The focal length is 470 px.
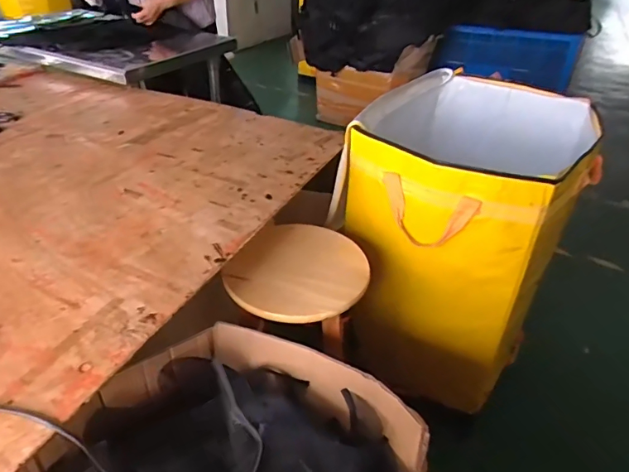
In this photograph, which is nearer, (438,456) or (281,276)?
(281,276)

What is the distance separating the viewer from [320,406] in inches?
30.99

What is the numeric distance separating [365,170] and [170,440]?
667 mm

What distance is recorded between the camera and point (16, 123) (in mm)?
1094

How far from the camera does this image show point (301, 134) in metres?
1.11

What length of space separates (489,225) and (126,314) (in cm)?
68.9

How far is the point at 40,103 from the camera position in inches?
47.33

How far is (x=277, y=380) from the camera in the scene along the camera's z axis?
787 millimetres

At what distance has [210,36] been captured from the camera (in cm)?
177.1

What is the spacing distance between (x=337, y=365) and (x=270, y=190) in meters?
0.35

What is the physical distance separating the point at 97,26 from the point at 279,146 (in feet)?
3.30

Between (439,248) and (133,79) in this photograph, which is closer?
(439,248)

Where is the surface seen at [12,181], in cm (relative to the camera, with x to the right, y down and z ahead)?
(-55.5, -9.9, 86.2)

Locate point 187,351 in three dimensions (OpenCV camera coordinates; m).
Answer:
(-0.210, 0.191, 0.777)

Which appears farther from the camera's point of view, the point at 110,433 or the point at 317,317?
the point at 317,317

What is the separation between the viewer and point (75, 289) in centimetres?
64.1

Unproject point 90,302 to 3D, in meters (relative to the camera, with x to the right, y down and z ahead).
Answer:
(-0.296, 0.088, 0.623)

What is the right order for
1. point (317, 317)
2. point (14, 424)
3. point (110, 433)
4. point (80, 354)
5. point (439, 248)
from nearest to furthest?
point (14, 424)
point (80, 354)
point (110, 433)
point (317, 317)
point (439, 248)

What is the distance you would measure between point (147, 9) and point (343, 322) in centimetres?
133.1

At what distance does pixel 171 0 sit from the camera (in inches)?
66.48

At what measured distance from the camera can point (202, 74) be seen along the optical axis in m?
1.71

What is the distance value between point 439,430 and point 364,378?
2.486ft

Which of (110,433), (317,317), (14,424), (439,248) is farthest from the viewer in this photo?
(439,248)
